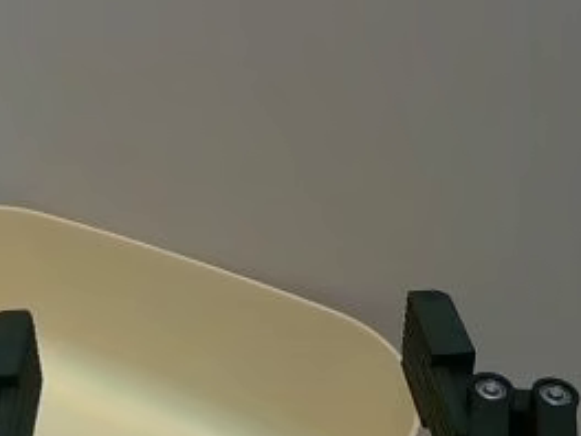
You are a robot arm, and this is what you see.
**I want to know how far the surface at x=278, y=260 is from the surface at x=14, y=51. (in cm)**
About 14.2 centimetres.

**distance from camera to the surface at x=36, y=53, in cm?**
Roughly 35.0 centimetres.

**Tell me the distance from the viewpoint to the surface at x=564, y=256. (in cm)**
Around 31.2 centimetres.

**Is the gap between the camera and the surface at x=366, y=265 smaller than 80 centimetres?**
yes

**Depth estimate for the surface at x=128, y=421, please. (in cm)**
About 39.1 centimetres.

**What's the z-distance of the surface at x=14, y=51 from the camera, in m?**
Approximately 0.353 metres.

